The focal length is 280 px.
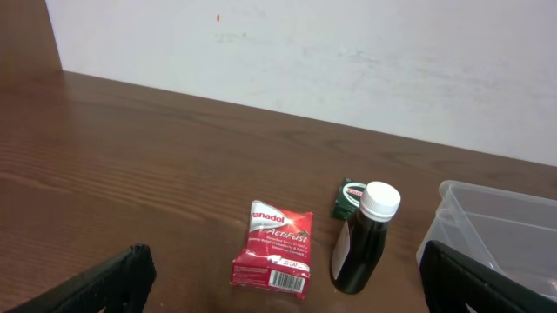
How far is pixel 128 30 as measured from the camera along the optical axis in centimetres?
57.5

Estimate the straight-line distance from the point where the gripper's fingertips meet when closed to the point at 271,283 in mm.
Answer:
183

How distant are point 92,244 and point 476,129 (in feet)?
2.25

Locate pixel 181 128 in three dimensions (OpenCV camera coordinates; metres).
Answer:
(-0.176, -0.051, 0.498)

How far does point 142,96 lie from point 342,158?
1.397 feet

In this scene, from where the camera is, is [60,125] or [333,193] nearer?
[333,193]

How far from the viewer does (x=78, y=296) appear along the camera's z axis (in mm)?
62

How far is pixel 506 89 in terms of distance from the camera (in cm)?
53.7

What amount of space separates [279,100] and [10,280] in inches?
19.31

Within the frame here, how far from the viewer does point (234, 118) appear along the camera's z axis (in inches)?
22.20

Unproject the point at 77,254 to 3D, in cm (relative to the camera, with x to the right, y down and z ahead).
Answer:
(-19.4, 9.2, 26.5)

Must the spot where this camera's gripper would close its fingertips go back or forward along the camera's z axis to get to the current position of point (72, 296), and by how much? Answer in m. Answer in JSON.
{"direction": "back", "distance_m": 0.035}

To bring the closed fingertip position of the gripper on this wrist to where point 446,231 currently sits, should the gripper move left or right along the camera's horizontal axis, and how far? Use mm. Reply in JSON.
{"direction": "right", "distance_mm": 154}

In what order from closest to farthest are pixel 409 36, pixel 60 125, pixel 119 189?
pixel 119 189 < pixel 60 125 < pixel 409 36

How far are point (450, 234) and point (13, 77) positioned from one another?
30.48 inches

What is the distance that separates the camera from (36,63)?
0.58 m

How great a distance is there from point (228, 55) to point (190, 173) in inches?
11.48

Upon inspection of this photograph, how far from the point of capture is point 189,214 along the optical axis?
33.1 centimetres

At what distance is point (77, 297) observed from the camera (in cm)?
6.2

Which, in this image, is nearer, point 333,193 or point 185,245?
point 185,245

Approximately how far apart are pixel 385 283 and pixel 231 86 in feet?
1.56

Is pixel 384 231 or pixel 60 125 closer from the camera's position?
pixel 384 231

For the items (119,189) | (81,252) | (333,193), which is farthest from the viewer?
(333,193)

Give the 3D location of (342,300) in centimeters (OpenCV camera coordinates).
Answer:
(5.8, 13.7, 26.8)

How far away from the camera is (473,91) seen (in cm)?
54.7

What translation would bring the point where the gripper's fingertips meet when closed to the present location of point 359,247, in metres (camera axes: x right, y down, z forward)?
(0.068, 0.044, 0.147)

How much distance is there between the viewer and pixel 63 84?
1.892 feet
